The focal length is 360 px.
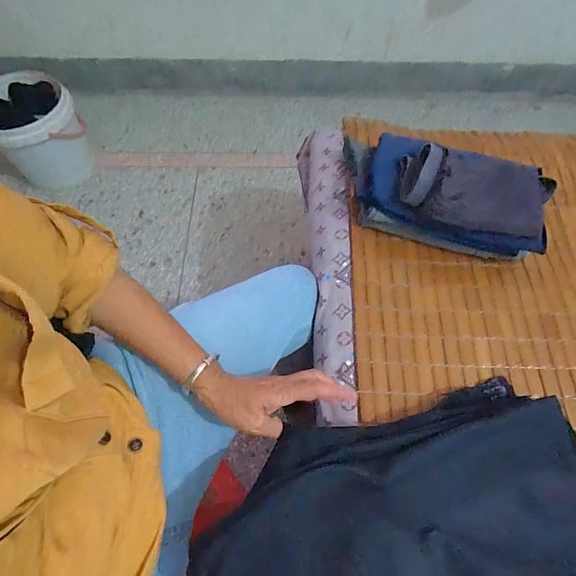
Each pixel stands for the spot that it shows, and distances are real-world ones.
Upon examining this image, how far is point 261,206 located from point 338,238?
72.8 centimetres

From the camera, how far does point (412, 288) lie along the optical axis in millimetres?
565

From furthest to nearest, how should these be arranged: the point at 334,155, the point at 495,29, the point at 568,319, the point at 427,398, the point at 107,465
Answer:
the point at 495,29
the point at 334,155
the point at 568,319
the point at 427,398
the point at 107,465

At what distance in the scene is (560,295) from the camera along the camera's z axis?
56.1 centimetres

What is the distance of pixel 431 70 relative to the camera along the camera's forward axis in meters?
1.471

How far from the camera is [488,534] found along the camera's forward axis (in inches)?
15.16

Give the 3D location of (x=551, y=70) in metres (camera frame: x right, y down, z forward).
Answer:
(1.028, -0.850, 1.407)

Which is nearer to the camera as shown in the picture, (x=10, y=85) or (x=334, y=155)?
(x=334, y=155)

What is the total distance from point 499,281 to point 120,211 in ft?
3.903

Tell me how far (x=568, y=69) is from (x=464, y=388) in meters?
1.582

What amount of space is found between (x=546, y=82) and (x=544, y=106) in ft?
0.367

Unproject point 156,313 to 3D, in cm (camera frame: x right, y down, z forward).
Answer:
(-13.6, 2.7, 37.4)

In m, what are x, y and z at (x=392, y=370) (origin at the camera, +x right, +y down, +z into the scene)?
(0.146, 0.115, 0.504)

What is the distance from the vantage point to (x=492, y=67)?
4.633 ft

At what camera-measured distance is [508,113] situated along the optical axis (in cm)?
157.5

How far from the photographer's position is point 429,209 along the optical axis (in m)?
0.529

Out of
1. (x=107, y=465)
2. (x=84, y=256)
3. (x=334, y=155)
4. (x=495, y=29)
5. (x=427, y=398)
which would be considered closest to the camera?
(x=107, y=465)

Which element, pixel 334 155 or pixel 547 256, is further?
pixel 334 155

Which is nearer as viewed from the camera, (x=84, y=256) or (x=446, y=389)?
(x=84, y=256)

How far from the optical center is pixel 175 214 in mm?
1227

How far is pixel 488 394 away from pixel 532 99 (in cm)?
159.1

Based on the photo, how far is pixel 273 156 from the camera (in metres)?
1.367

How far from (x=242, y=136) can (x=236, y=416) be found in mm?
1376
